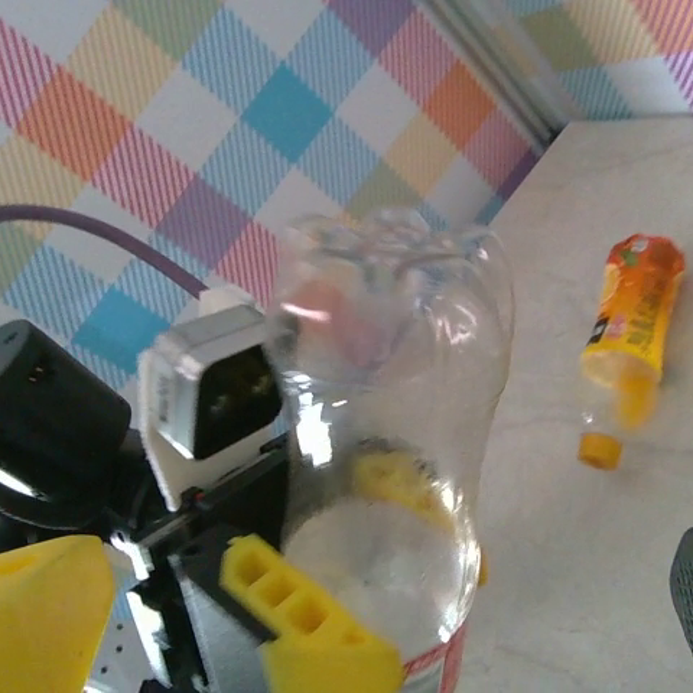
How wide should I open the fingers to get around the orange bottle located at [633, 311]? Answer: About 5.5 centimetres, judging by the image.
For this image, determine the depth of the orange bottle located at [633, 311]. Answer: Estimated at 45.3 centimetres.
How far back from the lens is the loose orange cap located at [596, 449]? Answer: Maybe 42.2 centimetres.
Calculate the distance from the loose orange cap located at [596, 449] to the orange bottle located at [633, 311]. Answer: It comes to 11.7 centimetres.
